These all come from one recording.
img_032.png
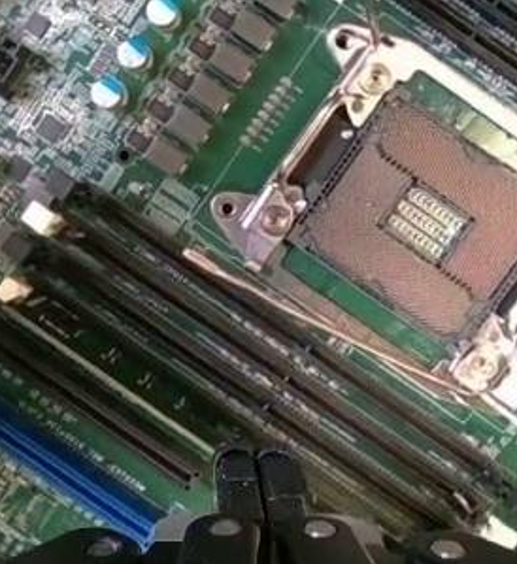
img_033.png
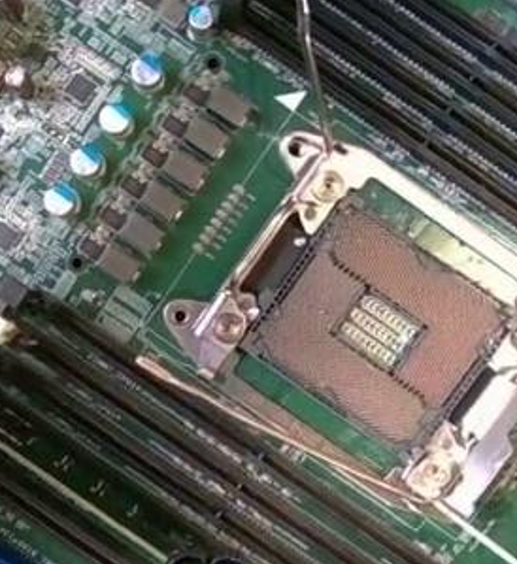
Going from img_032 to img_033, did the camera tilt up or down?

up

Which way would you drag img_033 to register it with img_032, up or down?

up

